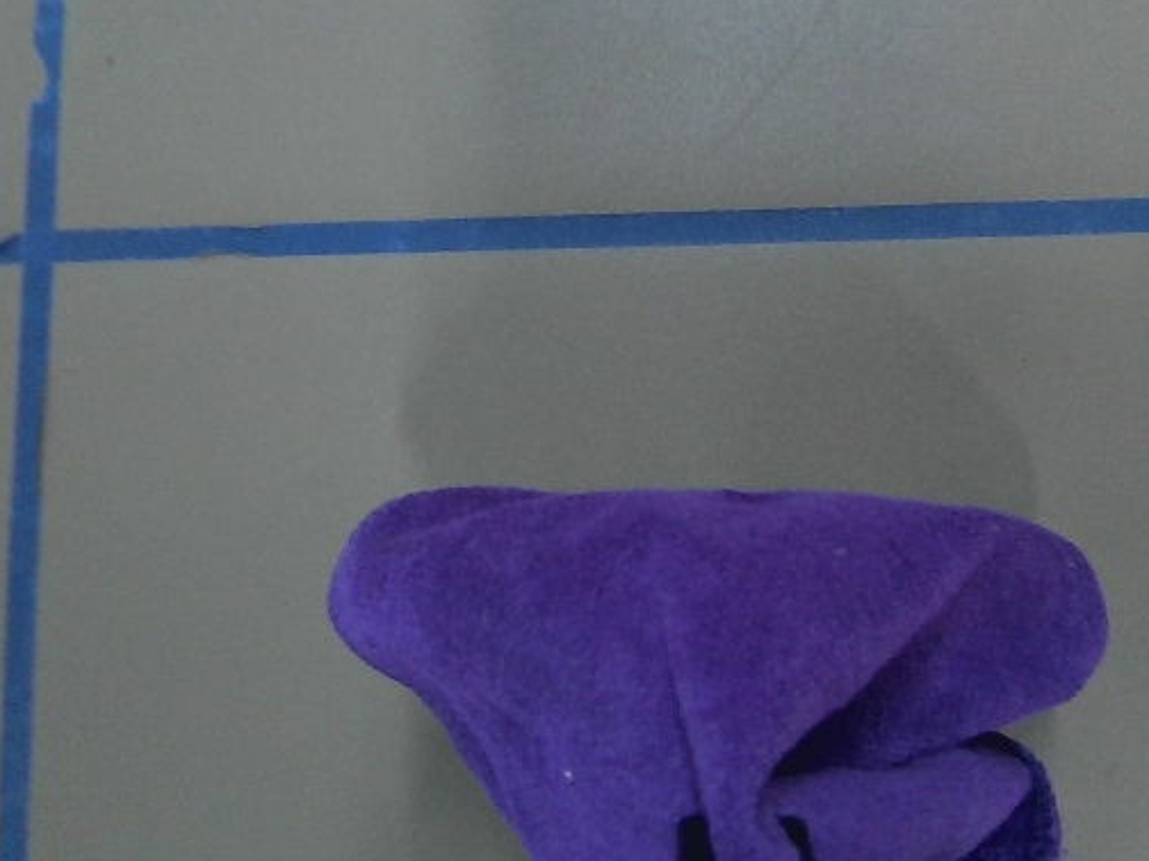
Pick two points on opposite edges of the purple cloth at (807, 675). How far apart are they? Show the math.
Physical size ≈ 16.8 cm
Endpoints: (388, 675), (1088, 675)
Apparent size = 1088 - 388 = 700 px
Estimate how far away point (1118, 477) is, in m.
0.293
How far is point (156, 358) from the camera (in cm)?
31.7
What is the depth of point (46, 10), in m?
0.330
